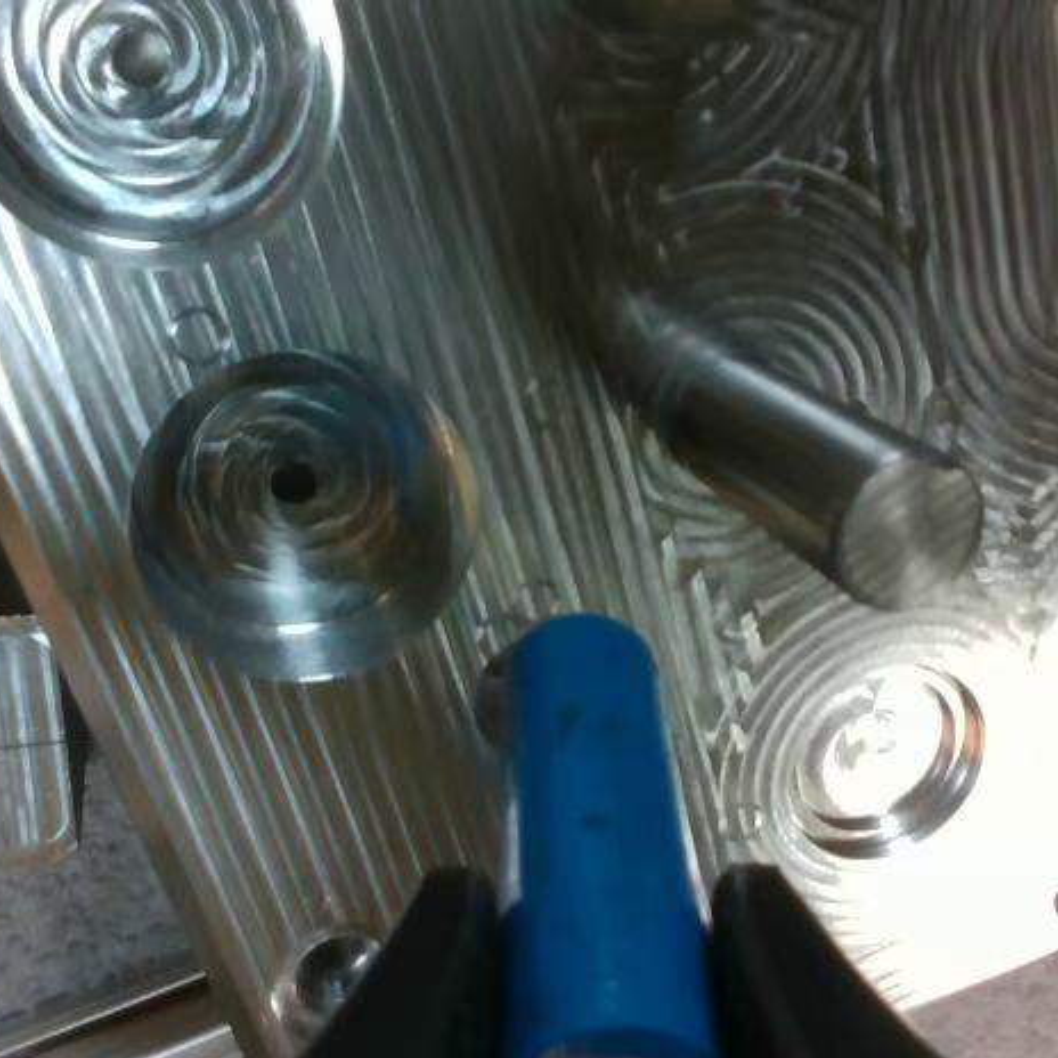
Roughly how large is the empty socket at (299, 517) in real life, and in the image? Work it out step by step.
True span ≈ 4.0 cm
Edge pixels: (131, 517), (475, 517)
Apparent span = 475 - 131 = 344 px
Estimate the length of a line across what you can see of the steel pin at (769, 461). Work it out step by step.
True span ≈ 1.6 cm
Edge pixels: (743, 510), (810, 385)
Apparent span = √((810 - 743)² + (510 - 385)²) = 142 px
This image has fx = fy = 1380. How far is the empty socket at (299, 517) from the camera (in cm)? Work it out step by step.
Depth = focal length × true span / apparent span = 1380 × 4.0 / 344 = 16.0 cm
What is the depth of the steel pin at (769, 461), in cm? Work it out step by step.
Depth = focal length × true span / apparent span = 1380 × 1.6 / 142 = 15.5 cm
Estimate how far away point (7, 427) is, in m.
0.15
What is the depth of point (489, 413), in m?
0.17
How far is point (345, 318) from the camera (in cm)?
15.7
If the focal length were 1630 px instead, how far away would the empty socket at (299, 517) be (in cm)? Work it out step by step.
Depth = focal length × true span / apparent span = 1630 × 4.0 / 344 = 19.0 cm
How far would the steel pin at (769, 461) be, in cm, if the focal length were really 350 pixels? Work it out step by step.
Depth = focal length × true span / apparent span = 350 × 1.6 / 142 = 3.9 cm
